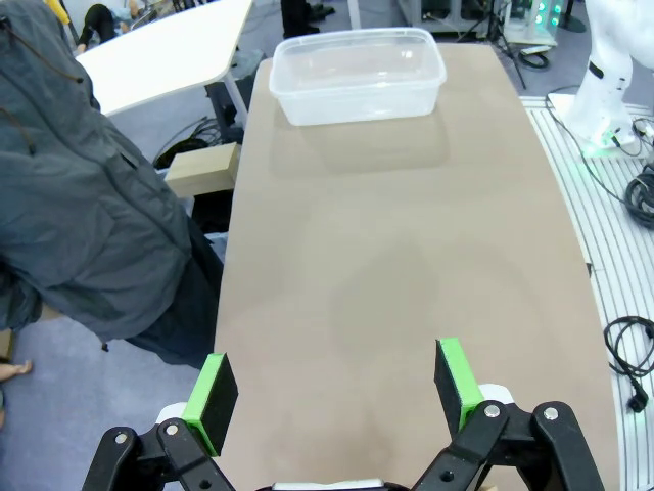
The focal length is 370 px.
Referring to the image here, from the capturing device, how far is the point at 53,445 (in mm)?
1320

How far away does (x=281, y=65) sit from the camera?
0.69 metres

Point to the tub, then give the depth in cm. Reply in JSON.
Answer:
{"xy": [358, 63], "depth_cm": 75.3}

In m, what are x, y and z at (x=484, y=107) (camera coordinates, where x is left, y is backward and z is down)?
(-0.321, -0.687, -0.297)

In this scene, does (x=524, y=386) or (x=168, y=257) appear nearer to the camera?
(x=524, y=386)

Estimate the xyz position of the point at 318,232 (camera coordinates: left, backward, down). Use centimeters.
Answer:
(1.9, -60.0, -3.0)

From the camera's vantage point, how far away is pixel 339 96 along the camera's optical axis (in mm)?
631

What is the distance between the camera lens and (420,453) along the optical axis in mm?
426

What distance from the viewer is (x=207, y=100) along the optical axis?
229.7cm

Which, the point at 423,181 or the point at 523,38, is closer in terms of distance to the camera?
the point at 423,181

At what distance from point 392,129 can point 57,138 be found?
22.85 inches

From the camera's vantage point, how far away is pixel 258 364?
512mm

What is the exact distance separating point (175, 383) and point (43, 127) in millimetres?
1321

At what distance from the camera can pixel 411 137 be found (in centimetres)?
67.1

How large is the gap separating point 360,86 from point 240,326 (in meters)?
0.45

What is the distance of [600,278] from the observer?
622 mm

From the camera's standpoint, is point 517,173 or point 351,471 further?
point 517,173

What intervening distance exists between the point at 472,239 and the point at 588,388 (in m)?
0.30
